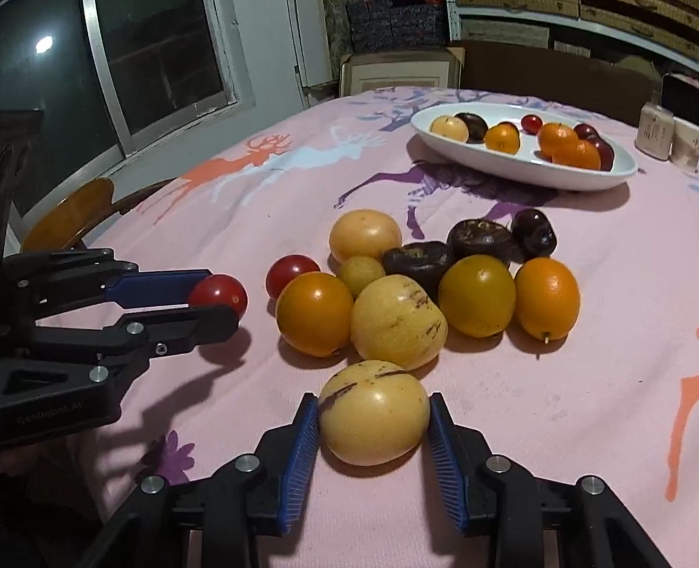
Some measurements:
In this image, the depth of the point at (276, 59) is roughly 50.0 inches.
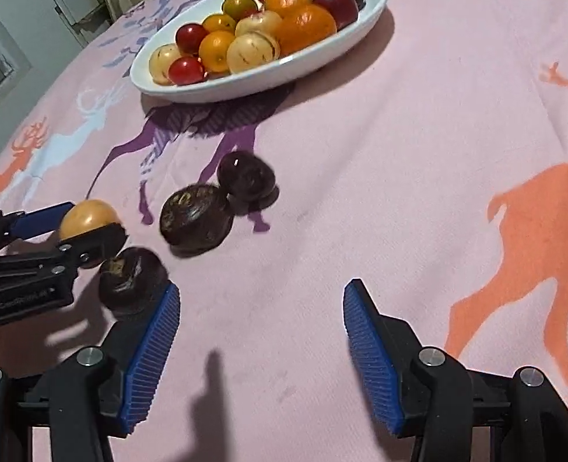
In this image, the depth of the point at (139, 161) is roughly 10.5 inches.
